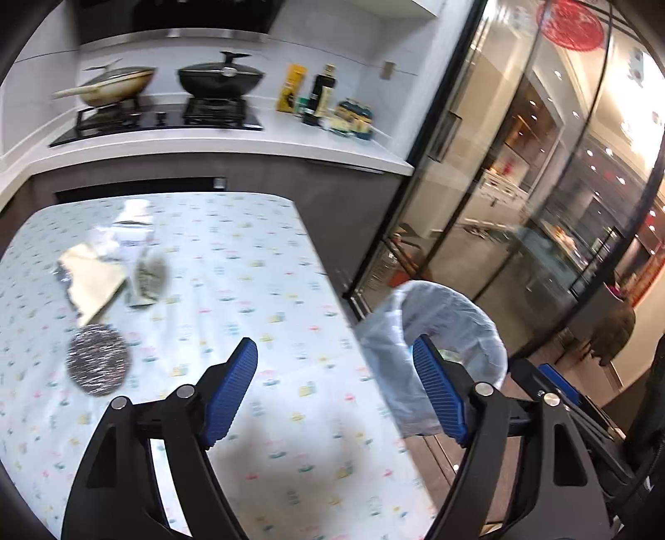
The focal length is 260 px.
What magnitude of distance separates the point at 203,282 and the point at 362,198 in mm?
722

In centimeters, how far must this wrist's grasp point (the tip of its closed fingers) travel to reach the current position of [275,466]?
16.5

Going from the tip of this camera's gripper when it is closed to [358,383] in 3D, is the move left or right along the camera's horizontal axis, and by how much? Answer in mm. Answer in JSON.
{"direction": "right", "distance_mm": 29}

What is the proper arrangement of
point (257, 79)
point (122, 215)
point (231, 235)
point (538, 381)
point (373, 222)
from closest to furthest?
point (538, 381), point (122, 215), point (231, 235), point (257, 79), point (373, 222)

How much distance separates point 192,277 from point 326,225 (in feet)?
2.231

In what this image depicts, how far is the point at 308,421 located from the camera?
0.225 m

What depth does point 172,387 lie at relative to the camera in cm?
20.2

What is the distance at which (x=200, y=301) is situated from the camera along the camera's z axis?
0.946 ft

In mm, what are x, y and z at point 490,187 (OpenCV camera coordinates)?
(490, -257, 664)

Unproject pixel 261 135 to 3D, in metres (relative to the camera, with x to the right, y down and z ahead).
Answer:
(-0.208, -0.389, 0.648)

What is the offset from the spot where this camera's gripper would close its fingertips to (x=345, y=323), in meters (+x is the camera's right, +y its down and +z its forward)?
(0.016, 0.037, 0.204)

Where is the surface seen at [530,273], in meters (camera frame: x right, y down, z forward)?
(0.561, 0.011, 0.572)

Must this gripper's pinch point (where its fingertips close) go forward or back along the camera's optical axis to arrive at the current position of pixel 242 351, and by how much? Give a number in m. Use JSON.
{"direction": "back", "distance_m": 0.034}

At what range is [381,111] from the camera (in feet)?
3.142

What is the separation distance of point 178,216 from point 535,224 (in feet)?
2.798

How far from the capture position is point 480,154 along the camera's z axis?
677 millimetres

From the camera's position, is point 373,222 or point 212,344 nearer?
point 212,344

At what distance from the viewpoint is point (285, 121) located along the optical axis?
873mm

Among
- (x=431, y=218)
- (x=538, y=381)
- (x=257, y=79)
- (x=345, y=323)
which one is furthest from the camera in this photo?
(x=431, y=218)

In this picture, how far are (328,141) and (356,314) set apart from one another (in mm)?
857

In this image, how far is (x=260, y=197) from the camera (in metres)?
0.507

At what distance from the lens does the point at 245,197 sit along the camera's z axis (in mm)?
494

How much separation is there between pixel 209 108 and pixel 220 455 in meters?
0.963

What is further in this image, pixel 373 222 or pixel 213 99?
pixel 373 222

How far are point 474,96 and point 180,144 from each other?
3.132ft

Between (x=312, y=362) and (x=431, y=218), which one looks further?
(x=431, y=218)

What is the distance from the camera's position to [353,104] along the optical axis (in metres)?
0.988
